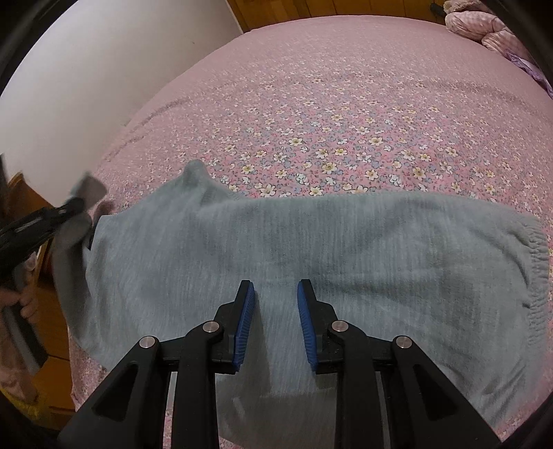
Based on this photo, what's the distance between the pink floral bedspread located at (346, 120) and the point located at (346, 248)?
about 14.9 centimeters
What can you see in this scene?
I can see a bed with a pink floral cover, a grey-green cloth, a pale wall, some wood, a black gripper, and part of a person's hand holding a dark device at the left.
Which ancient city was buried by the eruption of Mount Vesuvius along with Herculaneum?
Pompeii
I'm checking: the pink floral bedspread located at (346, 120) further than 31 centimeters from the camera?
nope
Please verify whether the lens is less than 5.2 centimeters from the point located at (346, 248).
nope
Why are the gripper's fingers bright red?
They aren't red; the gripper's fingers are black.
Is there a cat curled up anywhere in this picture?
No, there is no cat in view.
